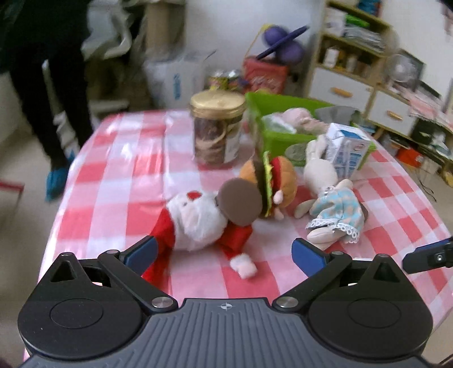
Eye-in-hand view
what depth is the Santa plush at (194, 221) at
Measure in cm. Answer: 20.3
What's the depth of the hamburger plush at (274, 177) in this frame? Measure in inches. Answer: 9.3
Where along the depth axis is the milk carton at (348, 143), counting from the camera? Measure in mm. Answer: 264
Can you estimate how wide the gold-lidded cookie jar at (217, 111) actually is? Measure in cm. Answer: 6.8
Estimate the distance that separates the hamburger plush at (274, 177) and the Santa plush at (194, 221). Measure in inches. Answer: 4.1
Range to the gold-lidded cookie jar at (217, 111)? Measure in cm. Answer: 27.1
